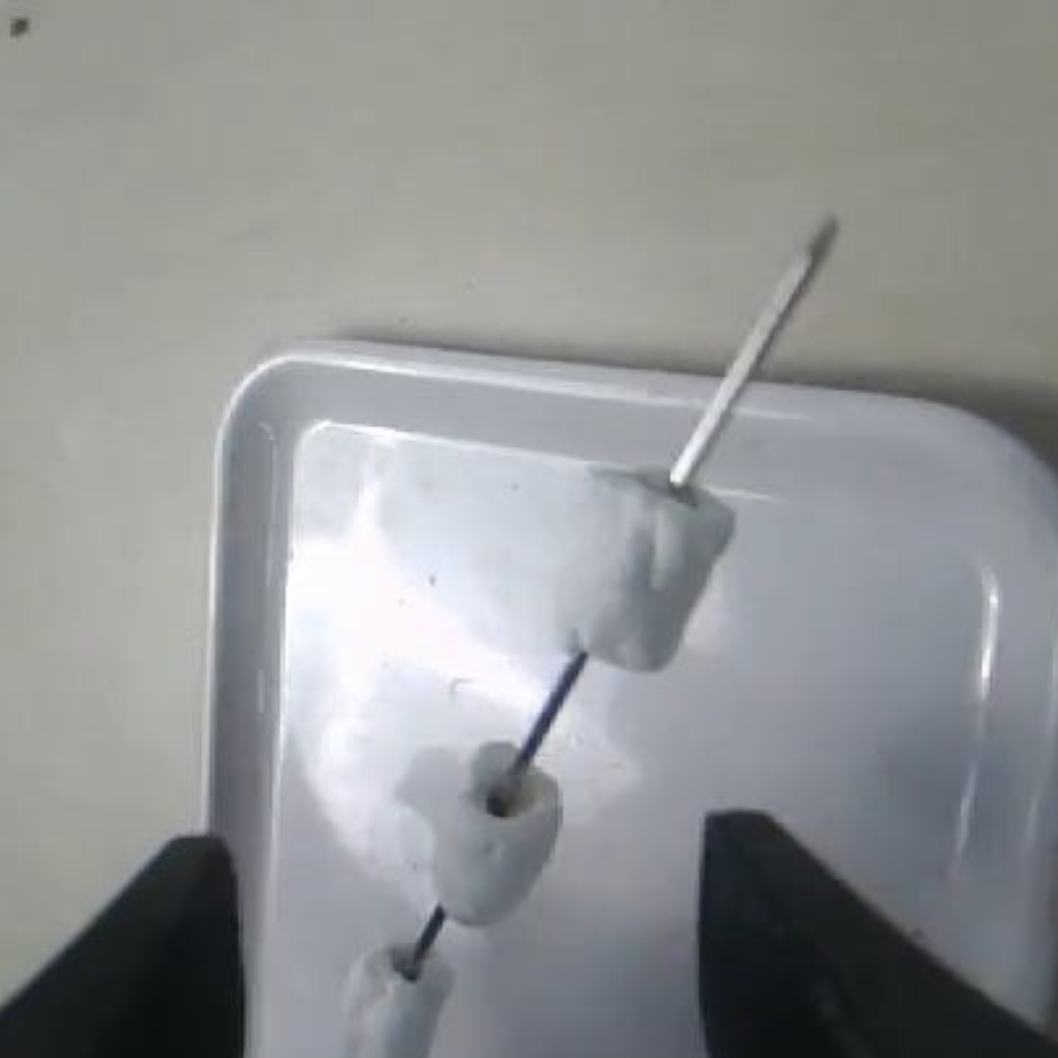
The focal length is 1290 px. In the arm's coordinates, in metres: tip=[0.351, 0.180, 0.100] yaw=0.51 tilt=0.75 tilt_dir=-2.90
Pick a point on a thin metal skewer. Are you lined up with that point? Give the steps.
Thin metal skewer: pixel (810, 255)
Where the gripper would land if it went straight down: (945, 698)
Error right in the image ≈ -0.030 m
Error up in the image ≈ 0.069 m
Image right, in the arm's axes = (cos(yaw), sin(yaw)) = (cos(0.51), sin(0.51)) = (0.873, 0.488)
Image up, in the arm's axes = (-sin(yaw), cos(yaw)) = (-0.488, 0.873)
Move = error right × image right + error up × image up = -0.030 × (0.873, 0.488) + 0.069 × (-0.488, 0.873) = (-0.060, 0.046) m
Target = tip + move = (0.351, 0.180) + (-0.060, 0.046) = (0.291, 0.226) m
Length of the move = √((-0.060)² + 0.046²) = 0.076 m
Lined up (within 0.02 m)? 0.076 ≥ 0.02, so no
